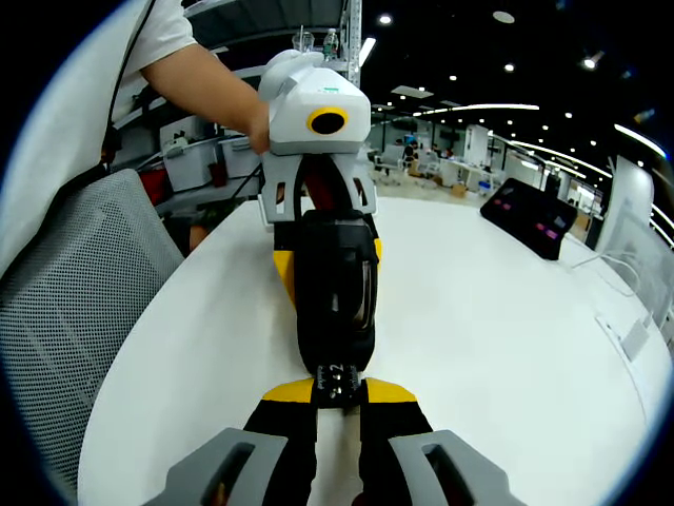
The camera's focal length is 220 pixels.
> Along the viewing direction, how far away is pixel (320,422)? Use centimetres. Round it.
Its depth is about 11 centimetres.
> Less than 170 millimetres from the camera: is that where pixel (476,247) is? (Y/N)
N
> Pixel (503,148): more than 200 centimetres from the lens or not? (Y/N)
Y
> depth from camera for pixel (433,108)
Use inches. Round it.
Close to 165 inches.
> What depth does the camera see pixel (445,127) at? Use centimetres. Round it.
Estimated at 441 centimetres.
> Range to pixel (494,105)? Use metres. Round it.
I'd say 3.11 metres.
